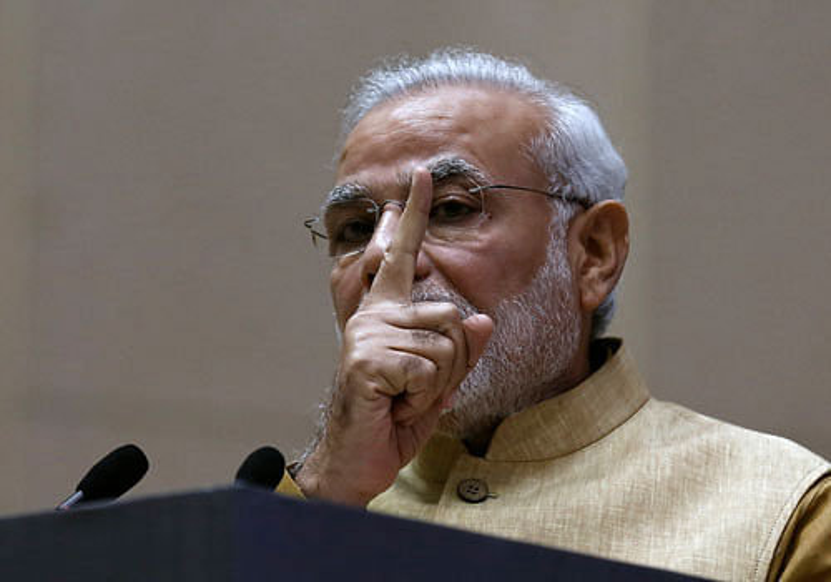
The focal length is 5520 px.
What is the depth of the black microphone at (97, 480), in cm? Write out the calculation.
Opposite edges: (57, 510), (138, 446)
Physical size parallel to the image plane ≈ 5.3 cm
Size in the image = √((138 - 57)² + (510 - 446)²) = 103 px
Distance from the camera = focal length · physical size / size in the image = 5520 · 5.3 / 103 = 284.0 cm
